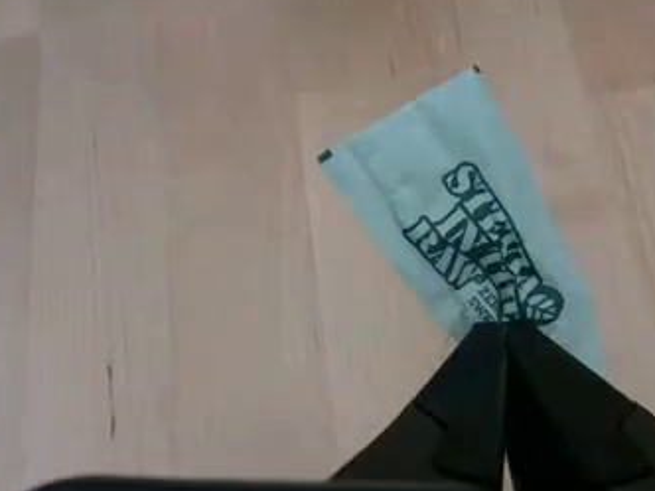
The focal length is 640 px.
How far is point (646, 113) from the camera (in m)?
0.199
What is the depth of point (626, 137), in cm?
19.7
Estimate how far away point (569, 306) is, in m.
0.108
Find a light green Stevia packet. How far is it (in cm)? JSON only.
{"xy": [446, 215], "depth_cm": 10.5}
